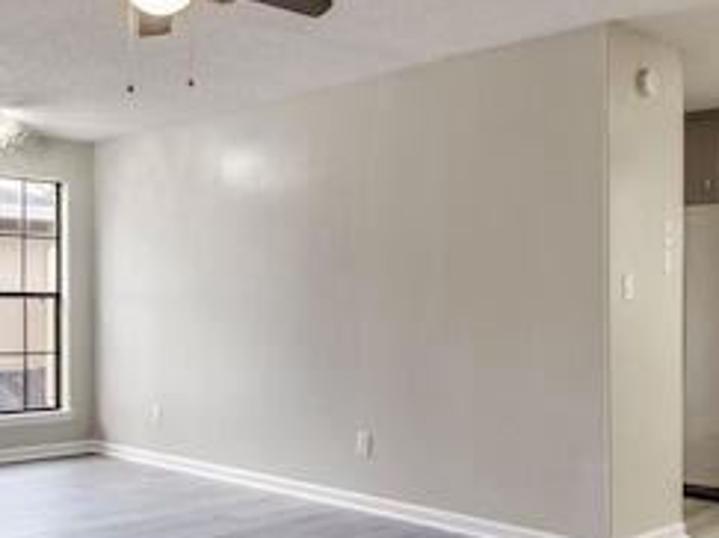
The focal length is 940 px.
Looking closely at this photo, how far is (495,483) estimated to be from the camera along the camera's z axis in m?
4.68

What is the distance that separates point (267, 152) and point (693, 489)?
3.38m

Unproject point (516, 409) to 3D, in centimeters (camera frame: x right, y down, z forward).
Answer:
(76, 70, 462)

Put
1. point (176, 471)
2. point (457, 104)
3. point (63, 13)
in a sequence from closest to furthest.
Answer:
point (63, 13), point (457, 104), point (176, 471)

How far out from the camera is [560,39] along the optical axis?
454 cm

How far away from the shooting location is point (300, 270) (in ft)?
18.8

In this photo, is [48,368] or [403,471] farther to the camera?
[48,368]

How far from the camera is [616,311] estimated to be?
14.3 feet

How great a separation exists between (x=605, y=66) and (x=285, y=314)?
2.44m

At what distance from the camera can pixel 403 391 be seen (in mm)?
5125

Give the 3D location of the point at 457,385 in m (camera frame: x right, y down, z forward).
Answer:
(0.50, 0.62, 4.88)

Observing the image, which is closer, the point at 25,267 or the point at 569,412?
the point at 569,412

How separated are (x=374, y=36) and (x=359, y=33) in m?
0.09

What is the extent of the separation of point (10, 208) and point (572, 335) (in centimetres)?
471

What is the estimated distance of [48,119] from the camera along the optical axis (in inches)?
257

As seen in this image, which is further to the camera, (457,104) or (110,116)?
(110,116)

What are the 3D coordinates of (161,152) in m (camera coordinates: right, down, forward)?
(-1.45, -0.84, 6.84)

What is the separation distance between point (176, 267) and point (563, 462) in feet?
11.0

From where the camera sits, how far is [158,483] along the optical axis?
6020mm

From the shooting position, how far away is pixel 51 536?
461 centimetres

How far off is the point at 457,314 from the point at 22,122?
11.8 ft

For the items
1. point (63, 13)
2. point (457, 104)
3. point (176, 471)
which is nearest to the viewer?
point (63, 13)

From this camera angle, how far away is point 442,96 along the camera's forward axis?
502 cm
